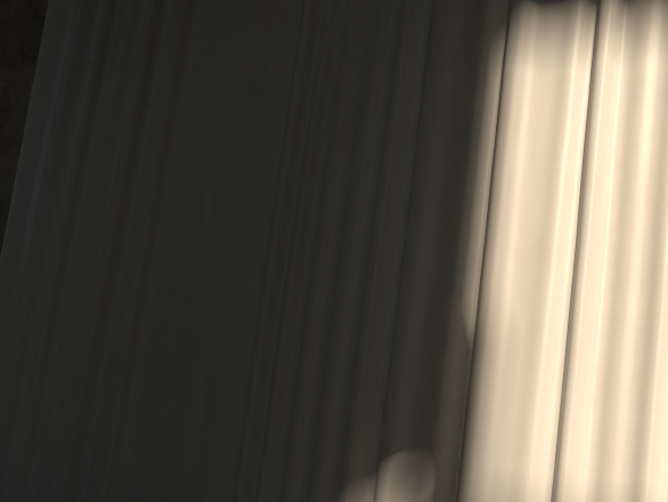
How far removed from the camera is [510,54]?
633cm

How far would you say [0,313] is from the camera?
8.01 m

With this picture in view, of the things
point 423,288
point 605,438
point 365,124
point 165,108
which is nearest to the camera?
point 605,438

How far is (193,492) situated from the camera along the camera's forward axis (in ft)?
22.2

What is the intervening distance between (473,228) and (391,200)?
0.61 meters

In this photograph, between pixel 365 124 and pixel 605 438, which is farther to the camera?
pixel 365 124

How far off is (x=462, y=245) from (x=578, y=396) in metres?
1.20

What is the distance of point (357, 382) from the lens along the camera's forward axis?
627 centimetres

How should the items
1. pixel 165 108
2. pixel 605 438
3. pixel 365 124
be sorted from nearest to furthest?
1. pixel 605 438
2. pixel 365 124
3. pixel 165 108

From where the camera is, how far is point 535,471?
5624 mm

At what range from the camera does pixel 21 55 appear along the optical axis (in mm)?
8879

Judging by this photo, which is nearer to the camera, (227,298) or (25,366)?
(227,298)

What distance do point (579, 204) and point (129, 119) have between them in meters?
3.59

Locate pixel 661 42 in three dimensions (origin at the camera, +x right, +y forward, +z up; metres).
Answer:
(1.93, 5.93, 1.22)

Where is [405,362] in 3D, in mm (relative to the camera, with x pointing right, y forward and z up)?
(442, 6161, -690)

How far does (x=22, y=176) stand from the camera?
825 centimetres

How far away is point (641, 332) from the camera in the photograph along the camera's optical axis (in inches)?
219

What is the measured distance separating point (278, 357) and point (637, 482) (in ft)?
8.05

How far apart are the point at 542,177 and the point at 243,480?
2726mm

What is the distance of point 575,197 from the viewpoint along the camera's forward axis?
235 inches

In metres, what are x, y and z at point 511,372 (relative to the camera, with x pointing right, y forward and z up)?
(1.05, 5.86, -0.72)

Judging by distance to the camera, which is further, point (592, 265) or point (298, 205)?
point (298, 205)

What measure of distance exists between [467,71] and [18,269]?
3.91 metres
